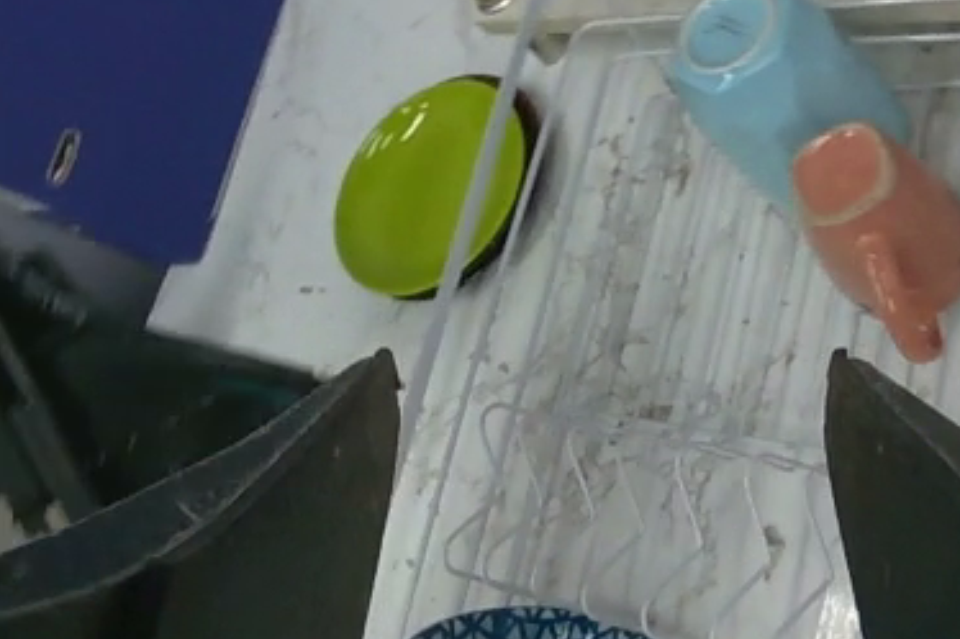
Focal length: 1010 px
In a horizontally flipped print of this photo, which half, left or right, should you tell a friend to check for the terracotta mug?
left

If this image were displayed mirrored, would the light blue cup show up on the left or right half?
left

